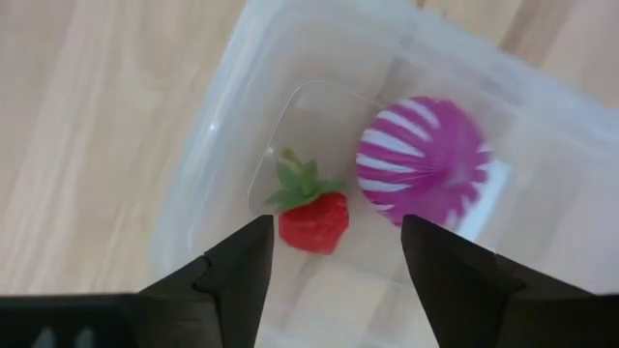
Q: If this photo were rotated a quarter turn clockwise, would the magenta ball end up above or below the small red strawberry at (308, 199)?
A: below
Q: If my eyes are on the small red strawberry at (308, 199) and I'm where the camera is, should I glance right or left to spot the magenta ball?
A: right
